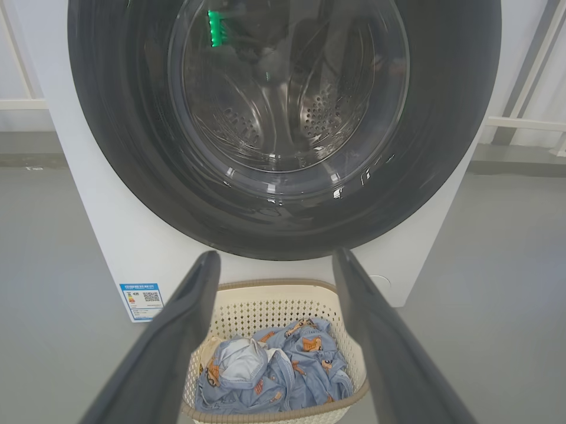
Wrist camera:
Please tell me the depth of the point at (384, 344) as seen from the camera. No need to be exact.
0.07 m
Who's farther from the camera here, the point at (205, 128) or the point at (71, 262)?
The point at (71, 262)
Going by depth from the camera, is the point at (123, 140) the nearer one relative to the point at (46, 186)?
Yep
